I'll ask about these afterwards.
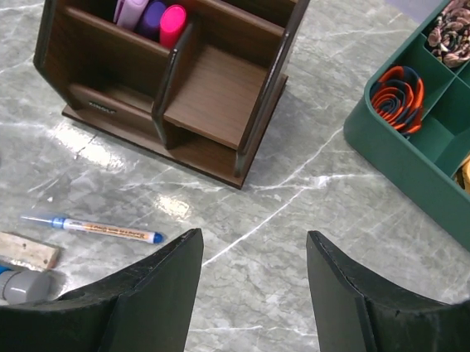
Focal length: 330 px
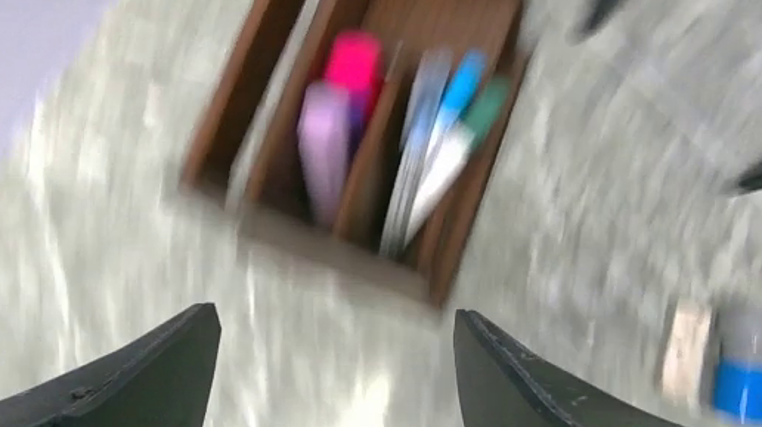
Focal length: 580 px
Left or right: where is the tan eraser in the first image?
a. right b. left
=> b
